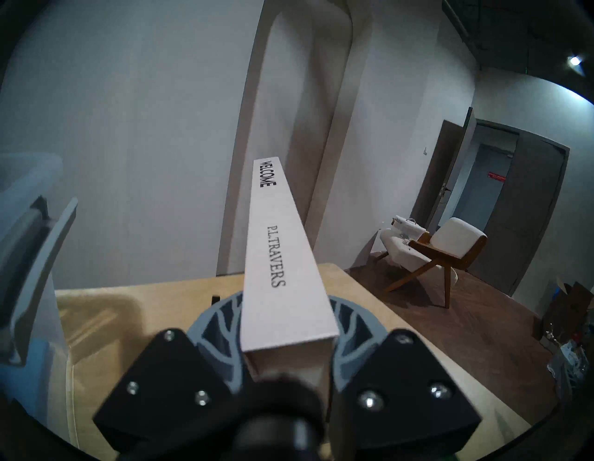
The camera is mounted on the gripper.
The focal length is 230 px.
Which object, the surface at column 460, row 296 or the surface at column 354, row 184, has more distance to the camera? the surface at column 460, row 296
Please identify which of the surface at column 130, row 249 and the surface at column 417, row 153 is nearest the camera. the surface at column 130, row 249
Estimate the camera's range to the surface at column 509, row 241. I need it in feet. roughly 8.3 ft
What's the z-distance of the surface at column 103, row 262 from the camera? I need it in feet. roughly 3.6 ft
How far from the camera would you say the surface at column 168, row 162 is? I need it in feet. roughly 3.4 ft
Please give distance of the surface at column 354, row 184 from the surface at column 460, row 296. I need it in feet. roughly 5.8 ft
